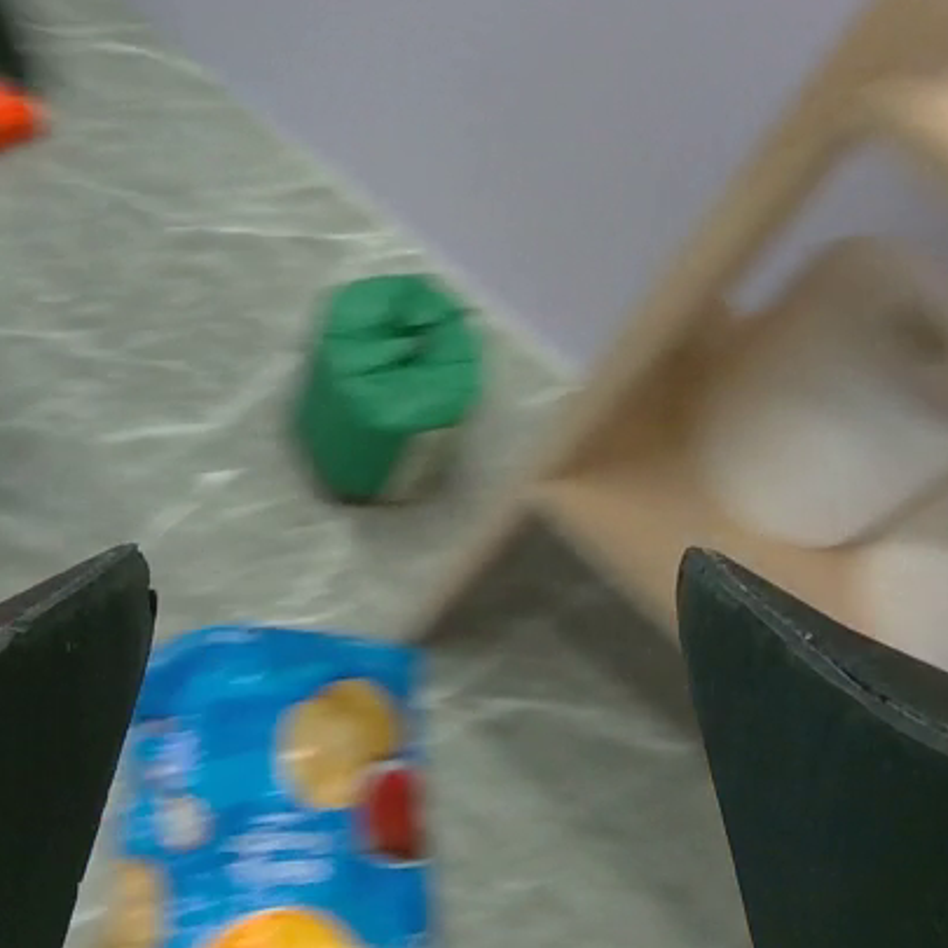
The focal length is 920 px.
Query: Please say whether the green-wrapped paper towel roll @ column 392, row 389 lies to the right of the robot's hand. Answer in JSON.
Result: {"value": false}
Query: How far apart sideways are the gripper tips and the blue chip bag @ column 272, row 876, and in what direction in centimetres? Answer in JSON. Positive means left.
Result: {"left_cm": 7.9}
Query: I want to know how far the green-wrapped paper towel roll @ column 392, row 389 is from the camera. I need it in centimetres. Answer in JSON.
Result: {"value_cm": 53.8}
